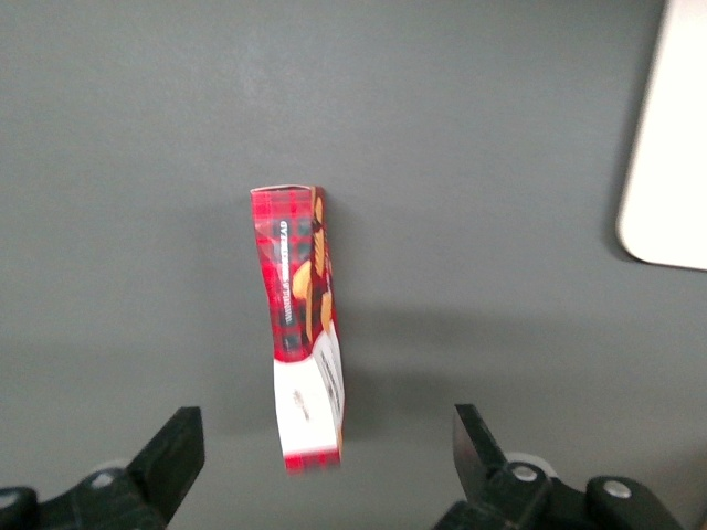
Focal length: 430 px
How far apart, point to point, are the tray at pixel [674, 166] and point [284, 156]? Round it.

Roughly 35cm

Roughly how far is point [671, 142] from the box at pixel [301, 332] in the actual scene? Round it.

Roughly 37cm

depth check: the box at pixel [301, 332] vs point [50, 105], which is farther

Point [50, 105]

